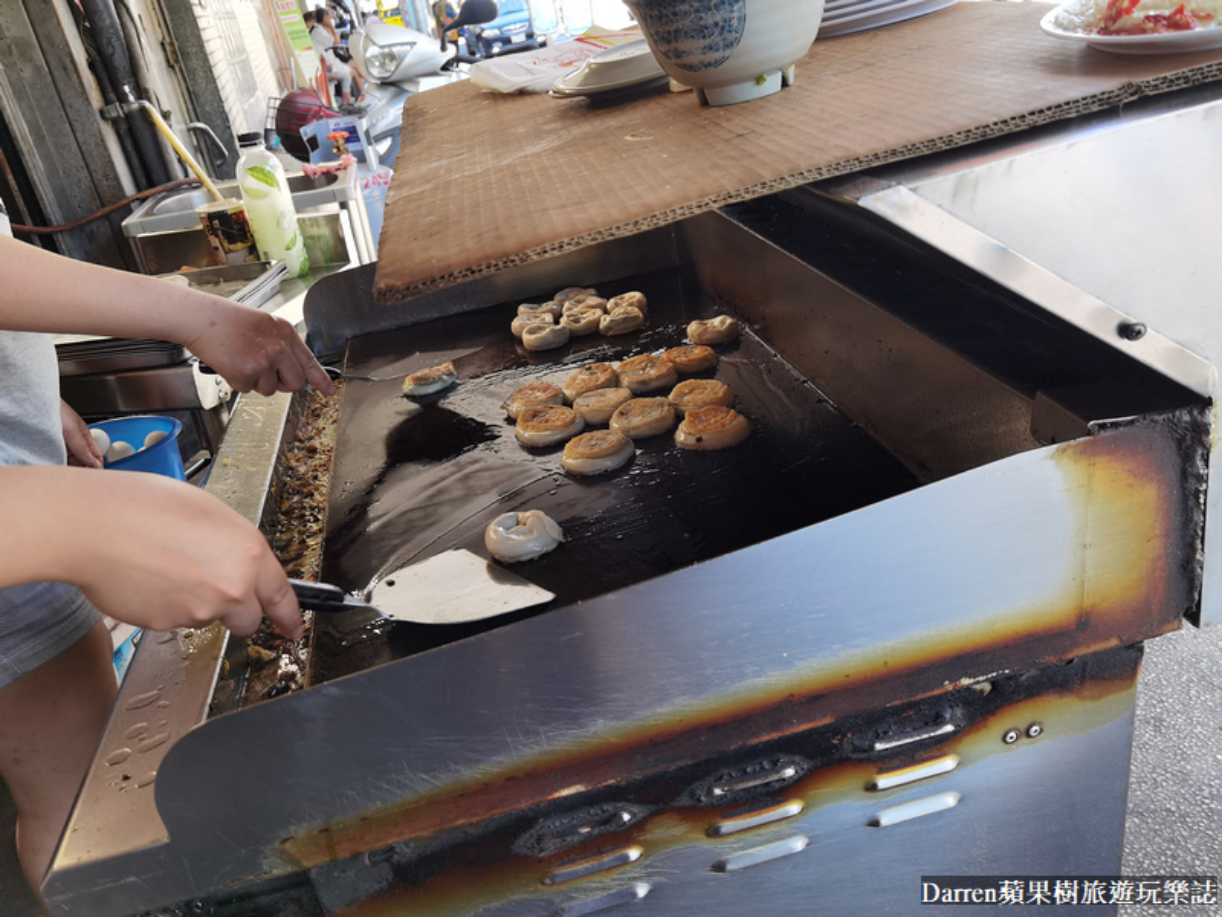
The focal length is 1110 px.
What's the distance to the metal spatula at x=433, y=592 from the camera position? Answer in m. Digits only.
0.861
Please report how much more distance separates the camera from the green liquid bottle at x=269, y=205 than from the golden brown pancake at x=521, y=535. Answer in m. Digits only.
0.822
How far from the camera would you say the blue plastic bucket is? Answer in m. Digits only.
1.389
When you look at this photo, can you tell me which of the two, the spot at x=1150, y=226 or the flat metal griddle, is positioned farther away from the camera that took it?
flat metal griddle
